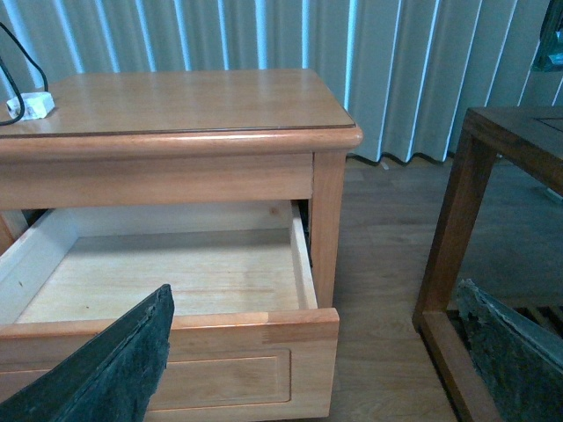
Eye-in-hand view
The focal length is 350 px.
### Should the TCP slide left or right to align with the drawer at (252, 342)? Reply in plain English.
Relative to the end effector, the drawer at (252, 342) falls on the left.

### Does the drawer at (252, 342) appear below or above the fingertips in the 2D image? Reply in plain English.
The drawer at (252, 342) appears below the fingertips in the 2D image.

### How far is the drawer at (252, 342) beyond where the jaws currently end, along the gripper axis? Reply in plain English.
For the fingertips to be even with the drawer at (252, 342), the arm must advance 0.117 metres.

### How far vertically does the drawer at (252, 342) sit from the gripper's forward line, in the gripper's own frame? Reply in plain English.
According to the wrist camera, the drawer at (252, 342) sits relative to the claw's center line at 0.161 metres down.

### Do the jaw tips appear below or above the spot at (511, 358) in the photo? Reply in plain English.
The jaw tips appear above the spot at (511, 358) in the photo.

